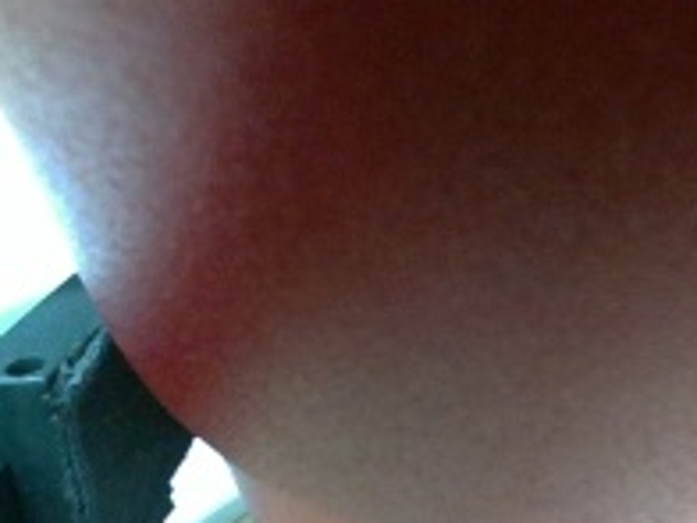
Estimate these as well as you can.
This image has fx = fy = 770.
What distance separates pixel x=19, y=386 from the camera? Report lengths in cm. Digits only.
7.3
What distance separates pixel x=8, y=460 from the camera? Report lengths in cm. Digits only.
7.7
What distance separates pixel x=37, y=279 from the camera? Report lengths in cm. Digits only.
25.6
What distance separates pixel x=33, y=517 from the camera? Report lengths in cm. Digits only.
7.9
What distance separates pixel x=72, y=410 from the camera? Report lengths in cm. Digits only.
7.5
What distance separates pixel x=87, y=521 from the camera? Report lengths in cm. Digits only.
7.9
